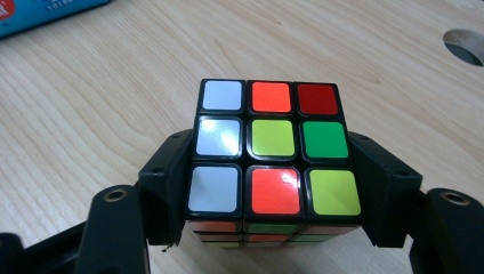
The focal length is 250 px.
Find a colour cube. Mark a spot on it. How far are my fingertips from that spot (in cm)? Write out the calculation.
Where the fingertips would meet: at (261, 151), depth ~ 11.2 cm
Colour cube: at (273, 192), depth ~ 6.6 cm
Ahead = object depth - fingertip depth = 6.6 - 11.2 = -4.6 cm
Right of the fingertips ~ 0.0 cm
Down from the fingertips ~ 0.8 cm
Total distance = sqrt(ahead**2 + right**2 + down**2) = sqrt((-4.6)**2 + 0.0**2 + 0.8**2) = 4.7 cm
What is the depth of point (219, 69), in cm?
19.1
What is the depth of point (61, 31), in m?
0.201
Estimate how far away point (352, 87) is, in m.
0.191
